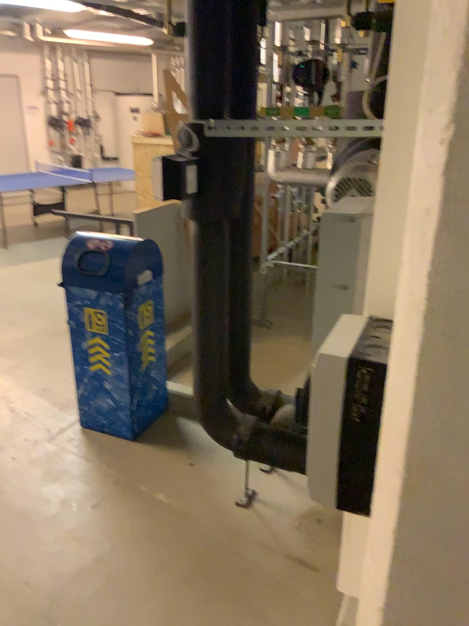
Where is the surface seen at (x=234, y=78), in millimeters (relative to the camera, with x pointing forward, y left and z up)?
(2049, -4, 900)

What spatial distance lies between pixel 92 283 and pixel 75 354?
451 millimetres

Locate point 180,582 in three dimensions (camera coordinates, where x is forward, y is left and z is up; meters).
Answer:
(1.97, 0.20, -1.05)

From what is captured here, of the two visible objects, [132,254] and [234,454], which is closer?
[234,454]

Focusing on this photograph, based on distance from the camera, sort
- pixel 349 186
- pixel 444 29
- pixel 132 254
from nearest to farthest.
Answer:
pixel 444 29, pixel 349 186, pixel 132 254

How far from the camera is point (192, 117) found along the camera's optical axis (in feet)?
5.89

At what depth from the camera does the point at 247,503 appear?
2355 mm

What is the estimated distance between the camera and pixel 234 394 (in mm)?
2480

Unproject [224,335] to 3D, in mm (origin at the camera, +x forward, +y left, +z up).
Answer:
(2361, 40, -131)

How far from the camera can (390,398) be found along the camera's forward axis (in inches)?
24.0

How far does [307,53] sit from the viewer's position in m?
3.54

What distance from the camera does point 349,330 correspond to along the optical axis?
0.75 metres

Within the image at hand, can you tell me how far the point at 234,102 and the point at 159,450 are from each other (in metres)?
1.76

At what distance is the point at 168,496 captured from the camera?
7.87 feet

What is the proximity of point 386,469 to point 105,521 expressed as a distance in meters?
1.93

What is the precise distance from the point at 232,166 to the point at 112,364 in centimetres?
126

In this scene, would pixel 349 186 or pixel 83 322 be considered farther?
pixel 83 322

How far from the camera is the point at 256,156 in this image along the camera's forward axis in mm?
3637

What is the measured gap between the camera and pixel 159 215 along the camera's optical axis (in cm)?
420

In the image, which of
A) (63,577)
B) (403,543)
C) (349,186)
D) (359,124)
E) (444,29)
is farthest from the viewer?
(63,577)

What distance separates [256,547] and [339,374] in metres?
1.69

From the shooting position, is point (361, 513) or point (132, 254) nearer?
point (361, 513)

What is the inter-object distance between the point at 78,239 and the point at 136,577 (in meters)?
1.59
